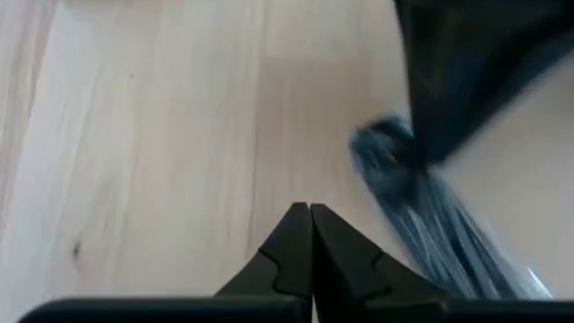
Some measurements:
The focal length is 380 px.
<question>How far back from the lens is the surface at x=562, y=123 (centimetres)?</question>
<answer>It's roughly 15.9 cm from the lens.</answer>
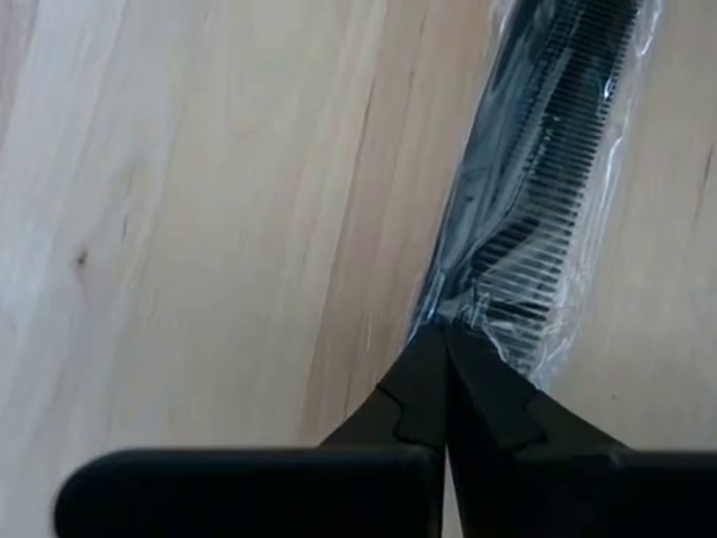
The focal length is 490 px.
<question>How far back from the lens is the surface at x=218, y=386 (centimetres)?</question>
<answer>It's roughly 11.0 cm from the lens.</answer>
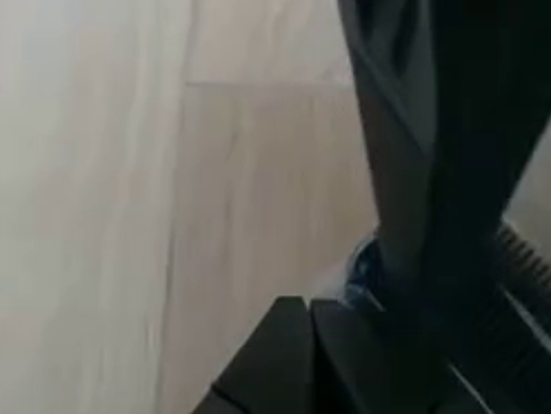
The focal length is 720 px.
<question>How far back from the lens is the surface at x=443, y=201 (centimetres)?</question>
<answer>It's roughly 8.4 cm from the lens.</answer>
